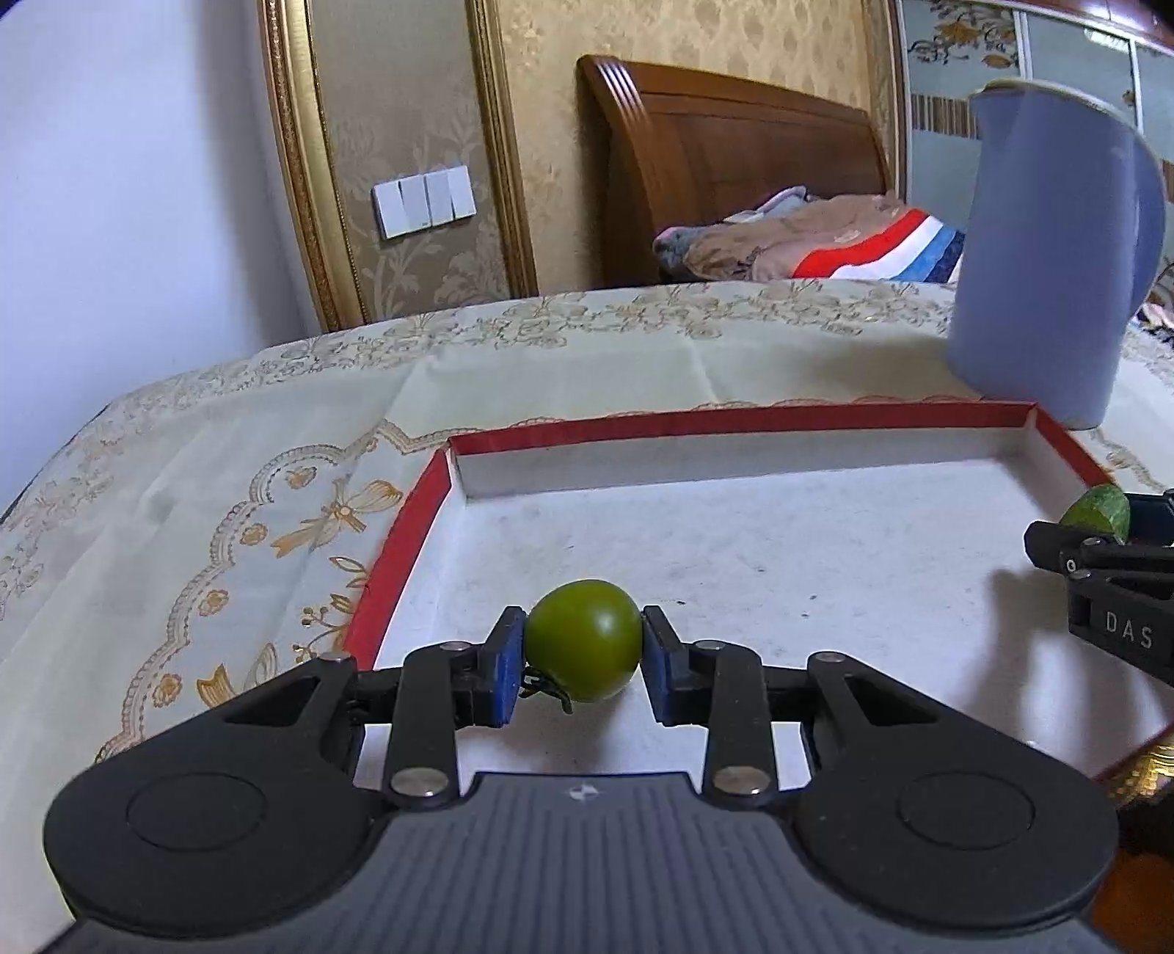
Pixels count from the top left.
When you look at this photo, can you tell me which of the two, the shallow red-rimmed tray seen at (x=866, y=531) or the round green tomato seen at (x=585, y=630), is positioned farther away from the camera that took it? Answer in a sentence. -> Seen from the camera, of the shallow red-rimmed tray seen at (x=866, y=531) and the round green tomato seen at (x=585, y=630) the further one is the shallow red-rimmed tray.
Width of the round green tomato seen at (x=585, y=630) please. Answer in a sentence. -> The round green tomato seen at (x=585, y=630) has a width of 3.1 centimeters.
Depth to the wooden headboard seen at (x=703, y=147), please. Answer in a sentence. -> The wooden headboard seen at (x=703, y=147) lies at roughly 109.3 centimeters from the camera.
